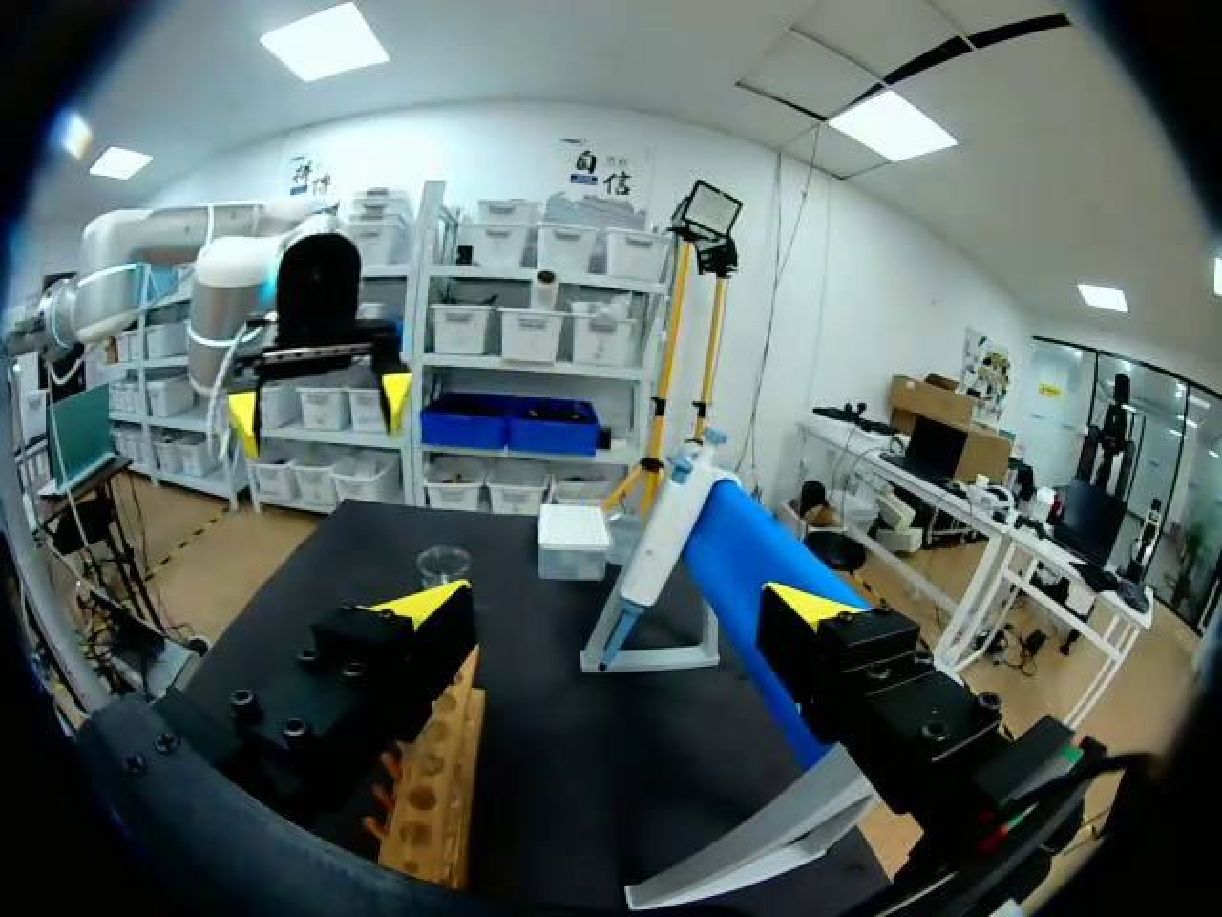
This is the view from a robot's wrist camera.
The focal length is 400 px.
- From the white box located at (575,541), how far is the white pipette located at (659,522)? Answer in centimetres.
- Around 31.4 cm
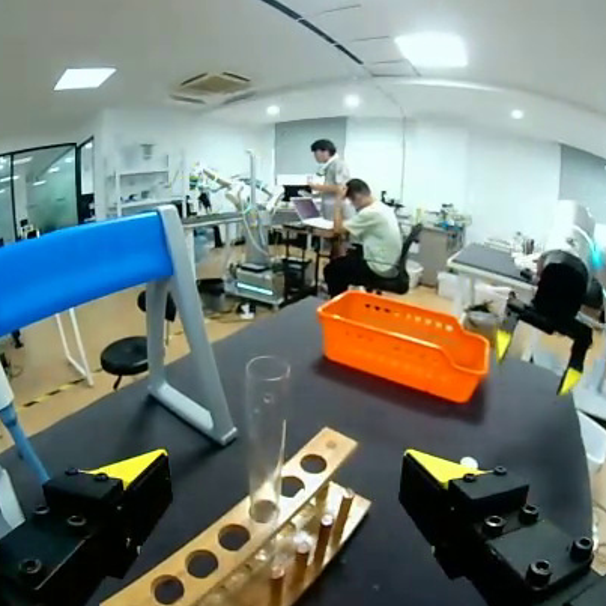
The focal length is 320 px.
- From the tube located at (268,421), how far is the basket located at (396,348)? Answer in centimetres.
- Around 36.1 cm
